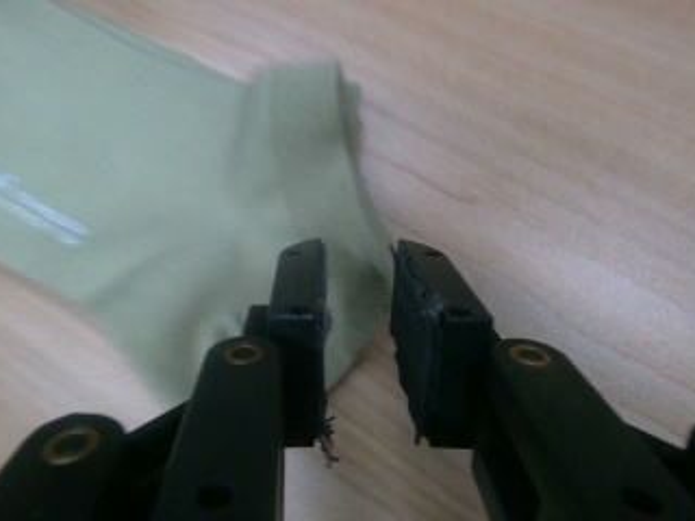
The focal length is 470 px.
Depth-wise, point 507,350 exceeds point 61,485 by 25 millimetres.
The image puts point 468,248 at a depth of 137 millimetres.
Point 604,27 is at a depth of 153 millimetres.
The vector from point 61,485 to point 604,27 has a length of 181 millimetres.
Point 589,318 sits 133 millimetres from the camera.
Between point 387,383 and point 452,278, the one that lies farther from the camera is point 387,383.
The straight-line distance between point 387,383 and point 452,278 is 52 millimetres.
